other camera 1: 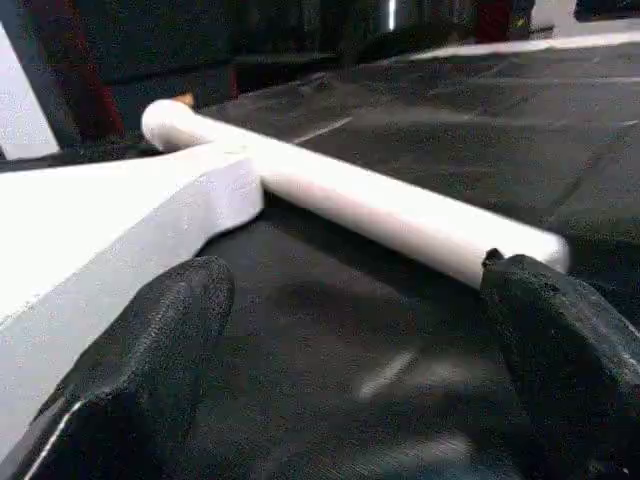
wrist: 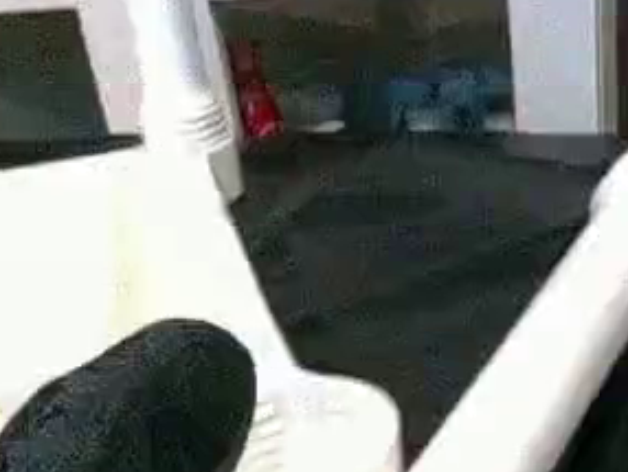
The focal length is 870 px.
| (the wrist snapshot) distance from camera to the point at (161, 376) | 3.4 inches |
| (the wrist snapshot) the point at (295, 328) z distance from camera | 15.0 inches |
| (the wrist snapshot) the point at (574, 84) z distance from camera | 26.6 inches |
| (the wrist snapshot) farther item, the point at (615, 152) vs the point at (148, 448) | the point at (615, 152) |
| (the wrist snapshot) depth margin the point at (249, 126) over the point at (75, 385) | 29.7 inches |
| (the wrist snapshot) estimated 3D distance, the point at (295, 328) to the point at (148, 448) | 11.8 inches |
